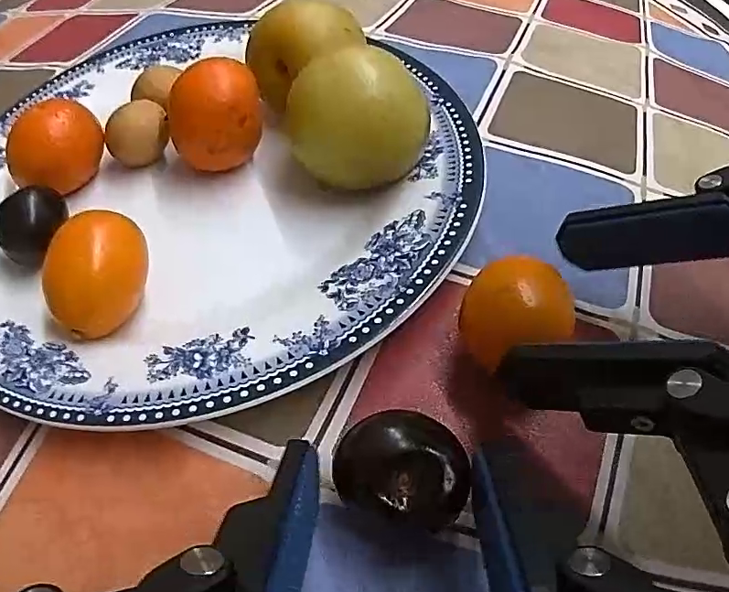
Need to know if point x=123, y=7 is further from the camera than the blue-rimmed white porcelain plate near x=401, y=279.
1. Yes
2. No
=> 1
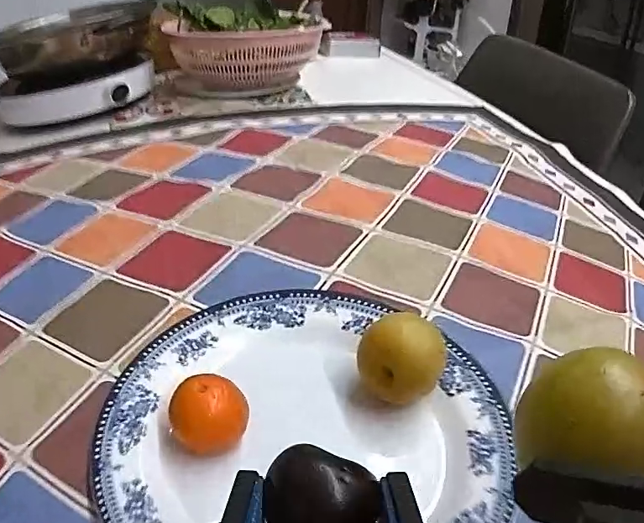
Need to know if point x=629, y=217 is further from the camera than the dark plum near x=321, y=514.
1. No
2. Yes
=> 2
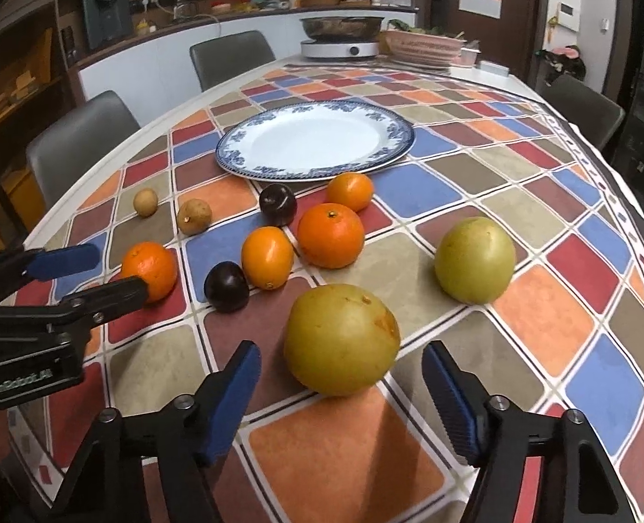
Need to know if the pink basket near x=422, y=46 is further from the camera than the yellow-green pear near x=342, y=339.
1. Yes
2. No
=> 1
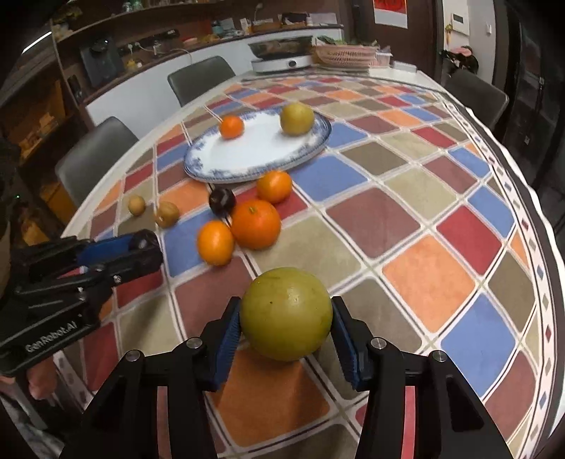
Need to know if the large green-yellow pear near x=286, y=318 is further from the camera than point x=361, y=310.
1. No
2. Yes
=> 1
